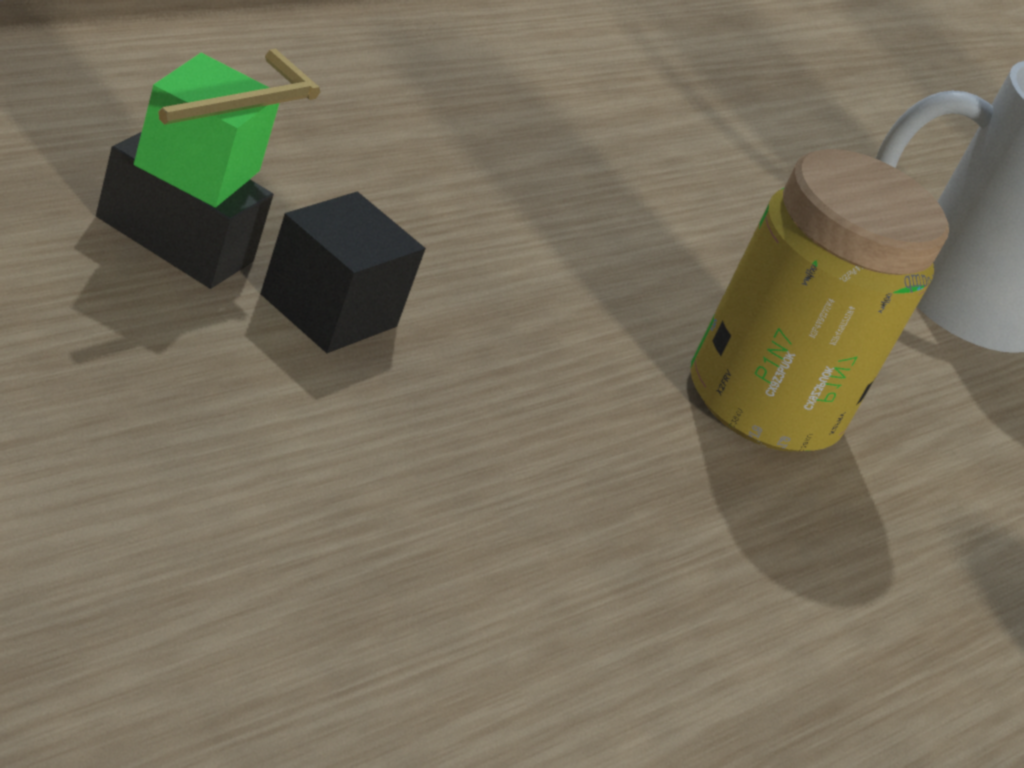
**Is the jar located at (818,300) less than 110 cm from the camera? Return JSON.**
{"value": true}

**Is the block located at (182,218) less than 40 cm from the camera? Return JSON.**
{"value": false}

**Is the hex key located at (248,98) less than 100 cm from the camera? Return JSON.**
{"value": true}

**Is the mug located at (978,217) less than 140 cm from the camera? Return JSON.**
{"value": true}

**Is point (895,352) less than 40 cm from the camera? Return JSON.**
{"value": false}

